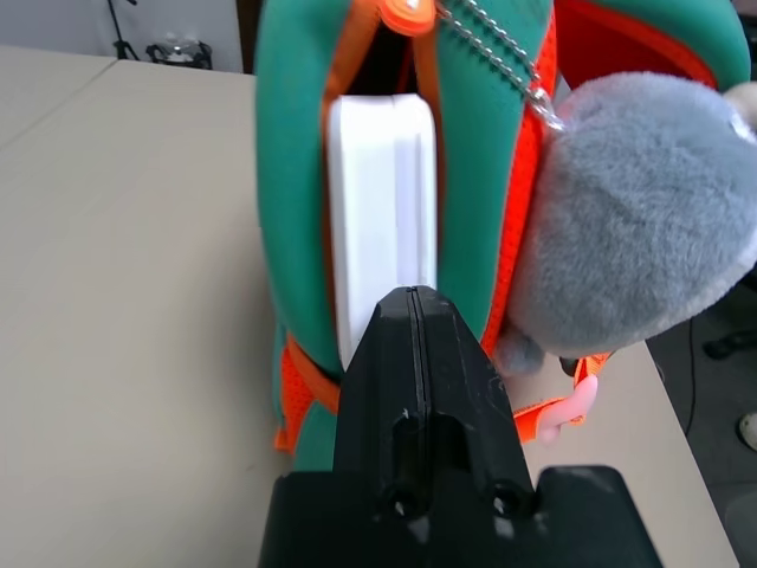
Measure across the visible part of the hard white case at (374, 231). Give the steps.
Actual size ≈ 3.1 cm
Edges: (331, 233), (437, 229)
Apparent size = √((437 − 331)² + (233 − 229)²) = 106 px
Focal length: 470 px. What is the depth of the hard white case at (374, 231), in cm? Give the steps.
Depth = focal length × actual size / apparent size = 470 × 3.1 / 106 = 13.7 cm
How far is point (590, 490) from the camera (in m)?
0.061
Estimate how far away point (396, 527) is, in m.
0.059
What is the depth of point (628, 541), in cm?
5.5
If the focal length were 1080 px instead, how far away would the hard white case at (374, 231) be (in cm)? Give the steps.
Depth = focal length × actual size / apparent size = 1080 × 3.1 / 106 = 31.6 cm
